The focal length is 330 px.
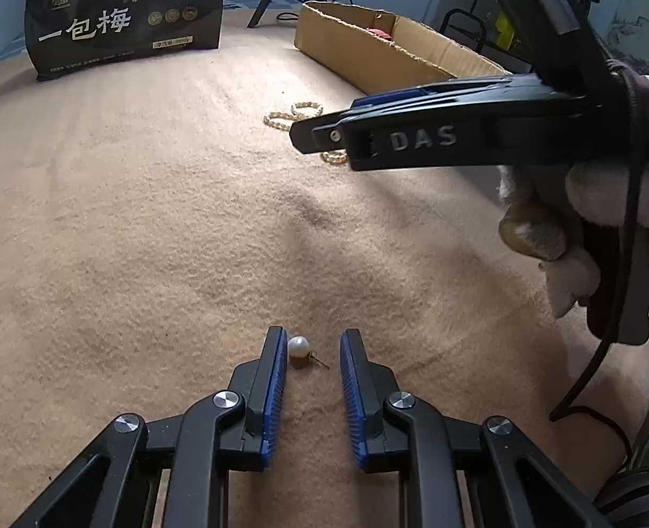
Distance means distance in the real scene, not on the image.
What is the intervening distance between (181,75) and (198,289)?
0.227 metres

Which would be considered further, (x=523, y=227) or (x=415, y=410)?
(x=523, y=227)

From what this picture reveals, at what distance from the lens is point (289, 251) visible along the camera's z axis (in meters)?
0.154

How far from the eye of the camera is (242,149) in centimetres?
19.0

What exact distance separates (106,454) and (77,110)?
0.269 metres

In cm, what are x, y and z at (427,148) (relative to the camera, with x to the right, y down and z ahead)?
(3.2, -3.5, 9.2)

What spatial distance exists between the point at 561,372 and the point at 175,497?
0.647 feet

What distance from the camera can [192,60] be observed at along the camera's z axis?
26.7 cm

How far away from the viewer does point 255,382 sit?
85 mm

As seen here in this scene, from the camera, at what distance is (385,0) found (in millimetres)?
1487

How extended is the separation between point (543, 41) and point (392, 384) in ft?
0.368

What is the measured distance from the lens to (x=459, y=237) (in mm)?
188

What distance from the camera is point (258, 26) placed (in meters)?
0.384

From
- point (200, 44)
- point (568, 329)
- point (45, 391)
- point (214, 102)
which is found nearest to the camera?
point (45, 391)

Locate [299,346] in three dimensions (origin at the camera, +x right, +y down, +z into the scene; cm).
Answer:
(-1.0, 3.3, 12.5)

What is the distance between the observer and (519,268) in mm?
186

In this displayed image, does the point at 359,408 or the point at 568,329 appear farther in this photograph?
the point at 568,329

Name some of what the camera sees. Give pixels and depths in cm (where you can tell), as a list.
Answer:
- pearl necklace (303, 110)
- cardboard box (363, 54): 24.7 cm
